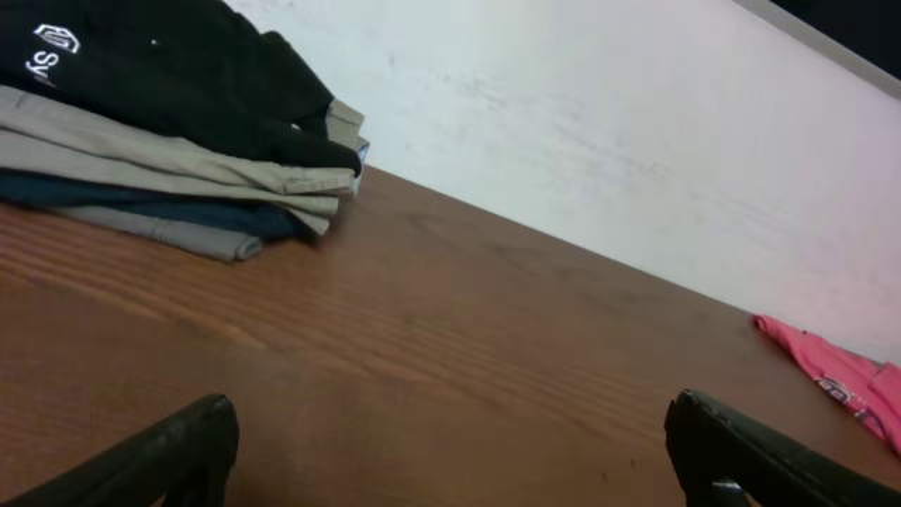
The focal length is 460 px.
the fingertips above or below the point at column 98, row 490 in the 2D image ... above
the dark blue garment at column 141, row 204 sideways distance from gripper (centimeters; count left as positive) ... +22.0
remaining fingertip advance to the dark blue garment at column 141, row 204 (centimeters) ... 23.1
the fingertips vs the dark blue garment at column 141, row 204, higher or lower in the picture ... lower
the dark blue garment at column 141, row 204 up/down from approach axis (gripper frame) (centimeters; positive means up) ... -3.7
